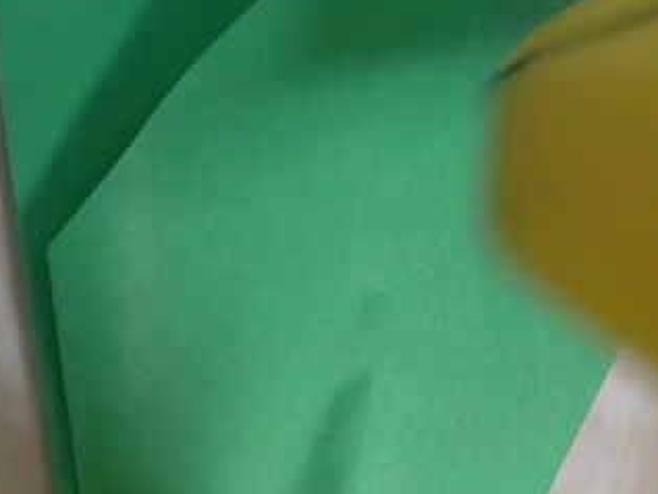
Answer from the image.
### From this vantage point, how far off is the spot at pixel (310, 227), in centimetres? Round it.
Roughly 9 cm.

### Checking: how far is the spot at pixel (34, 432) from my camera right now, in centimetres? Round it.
Roughly 7 cm.

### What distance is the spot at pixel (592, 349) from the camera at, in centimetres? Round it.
Roughly 14 cm.

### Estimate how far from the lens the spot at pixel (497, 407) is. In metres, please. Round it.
Roughly 0.12 m.

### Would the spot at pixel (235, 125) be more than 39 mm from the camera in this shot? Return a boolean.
True

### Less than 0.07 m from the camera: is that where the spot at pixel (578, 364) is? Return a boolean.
False

